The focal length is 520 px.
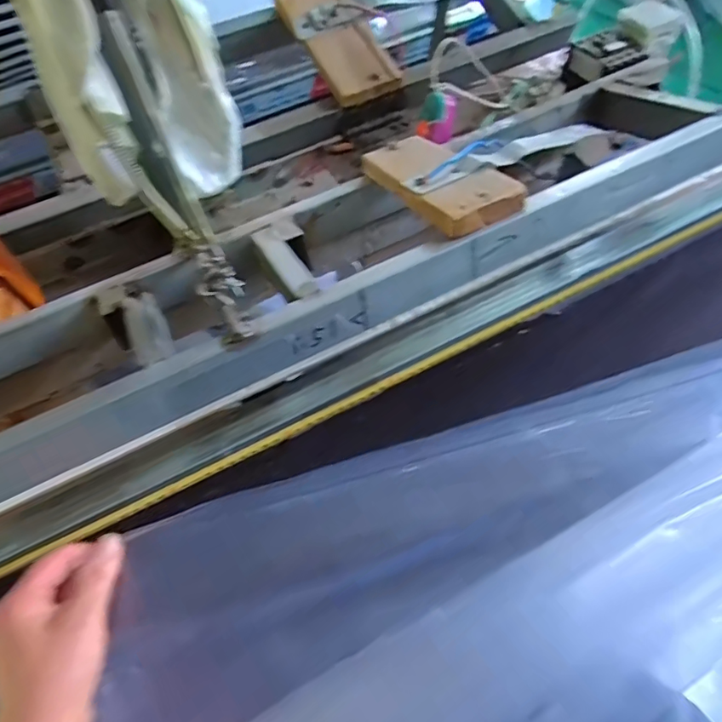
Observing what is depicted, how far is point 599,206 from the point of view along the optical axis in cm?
43.0

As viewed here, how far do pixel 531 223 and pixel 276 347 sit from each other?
0.736 feet

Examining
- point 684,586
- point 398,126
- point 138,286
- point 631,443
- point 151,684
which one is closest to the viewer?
point 151,684

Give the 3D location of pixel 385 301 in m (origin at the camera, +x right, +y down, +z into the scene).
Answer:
(0.018, -0.044, 0.388)

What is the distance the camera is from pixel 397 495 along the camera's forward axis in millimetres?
396

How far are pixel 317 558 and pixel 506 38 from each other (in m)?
0.644

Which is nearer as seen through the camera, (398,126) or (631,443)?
(631,443)

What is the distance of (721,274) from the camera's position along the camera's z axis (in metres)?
0.514

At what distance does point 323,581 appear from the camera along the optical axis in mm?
390

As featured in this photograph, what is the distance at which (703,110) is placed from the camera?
464mm

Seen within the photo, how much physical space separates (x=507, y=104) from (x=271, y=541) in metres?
0.538

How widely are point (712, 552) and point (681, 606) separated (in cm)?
10.8

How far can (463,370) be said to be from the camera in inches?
19.47

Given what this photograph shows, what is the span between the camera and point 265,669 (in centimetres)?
36.9

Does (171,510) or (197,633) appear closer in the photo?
(197,633)

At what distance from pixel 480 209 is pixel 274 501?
0.889ft

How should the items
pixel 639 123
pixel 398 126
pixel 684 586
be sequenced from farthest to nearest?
pixel 684 586 > pixel 398 126 > pixel 639 123

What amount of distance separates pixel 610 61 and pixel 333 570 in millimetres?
635

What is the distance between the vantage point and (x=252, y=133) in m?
0.597

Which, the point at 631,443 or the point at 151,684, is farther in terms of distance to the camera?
the point at 631,443

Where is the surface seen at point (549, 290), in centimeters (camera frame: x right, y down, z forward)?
(17.8, -6.6, 49.1)

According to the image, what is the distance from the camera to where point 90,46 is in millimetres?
276

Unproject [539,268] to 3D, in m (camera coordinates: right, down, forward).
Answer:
(0.167, -0.086, 0.486)
